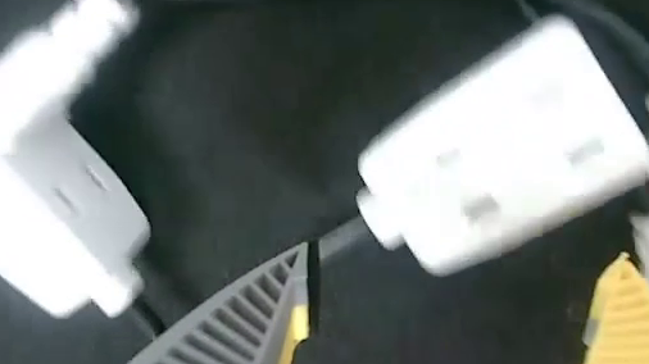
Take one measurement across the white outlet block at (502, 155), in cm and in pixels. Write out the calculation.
True size ≈ 5.2 cm
Opposite edges: (376, 233), (612, 89)
Apparent size = √((612 - 376)² + (233 - 89)²) = 276 px
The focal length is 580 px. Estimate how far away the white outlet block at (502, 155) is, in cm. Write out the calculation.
Depth = focal length · true size / apparent size = 580 · 5.2 / 276 = 10.9 cm
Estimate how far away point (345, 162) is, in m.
0.129
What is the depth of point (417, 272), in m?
0.135
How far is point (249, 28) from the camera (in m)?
0.123
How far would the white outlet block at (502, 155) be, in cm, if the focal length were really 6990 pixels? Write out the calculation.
Depth = focal length · true size / apparent size = 6990 · 5.2 / 276 = 131.7 cm
